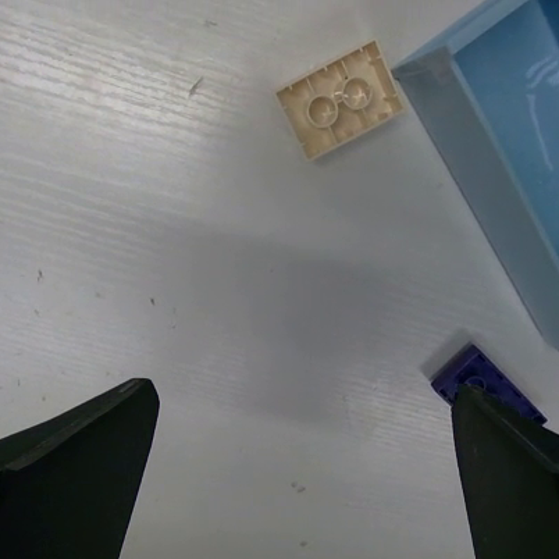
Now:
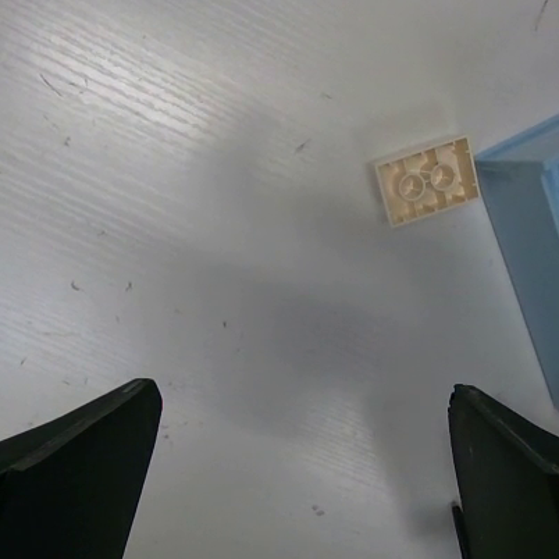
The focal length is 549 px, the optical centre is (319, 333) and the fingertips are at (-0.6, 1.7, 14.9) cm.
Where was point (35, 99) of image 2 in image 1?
out of view
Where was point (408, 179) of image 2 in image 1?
[318, 103]
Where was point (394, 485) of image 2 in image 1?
[377, 450]
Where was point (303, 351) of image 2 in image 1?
[246, 315]
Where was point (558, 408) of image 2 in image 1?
[548, 341]
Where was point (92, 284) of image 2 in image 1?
[0, 279]
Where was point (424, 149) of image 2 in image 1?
[327, 63]
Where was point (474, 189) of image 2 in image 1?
[397, 101]
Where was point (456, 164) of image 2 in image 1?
[375, 77]
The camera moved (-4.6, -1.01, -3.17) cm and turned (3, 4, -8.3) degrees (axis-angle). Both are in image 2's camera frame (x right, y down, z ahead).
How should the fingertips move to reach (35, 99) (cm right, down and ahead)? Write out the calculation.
Match in image 1: out of view, so can't triangulate
Estimated depth ≈ 24.2 cm
Right of the camera ≈ -12.7 cm
Down from the camera ≈ -10.5 cm
From the fingertips = (right, down, depth) − fingertips = (-12.7, -10.5, 24.2) − (-0.6, 1.7, 14.9) = (-12.1, -12.2, 9.3) cm
Would the fingertips close on that exact spot? no
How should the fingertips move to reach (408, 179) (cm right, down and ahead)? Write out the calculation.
Match in image 1: (318, 103)
Lens distortion: small
With the camera's turn undone = (318, 103) rotated by (-3, -4, 8.3) degrees = (311, 135)
Shift in x = 311 − 408 = -97 px
Pixels from centre = 311 − 319 = -8 px
Depth = (focal length × move right − pixels from centre × move ahead) / shift = (549 × (-4.6) − (-8) × (-3.17)) / (-97) = (-2525.4 − 25.36) / (-97) = -2550.76 / (-97) = 26.3 cm
Right of the camera = (x − centre x) × depth / focal length = (408 − 319) × 26.3 / 549 = 4.3 cm
Down from the camera = (y − centre y) × depth / focal length = (179 − 333) × 26.3 / 549 = -7.4 cm
From the fingertips = (right, down, depth) − fingertips = (4.3, -7.4, 26.3) − (-0.6, 1.7, 14.9) = (4.9, -9.1, 11.4) cm
Would the fingertips close on that exact spot? no
